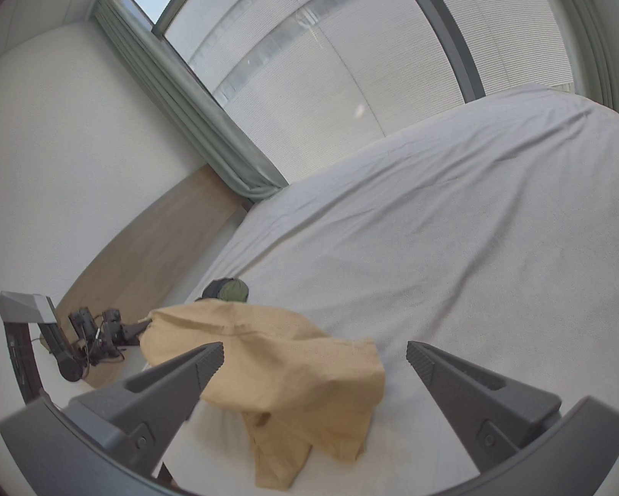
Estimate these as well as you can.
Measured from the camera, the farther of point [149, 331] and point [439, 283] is point [149, 331].
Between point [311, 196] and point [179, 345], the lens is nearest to point [179, 345].
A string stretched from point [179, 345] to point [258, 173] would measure 124.2 cm.
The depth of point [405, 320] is 25.5 cm.
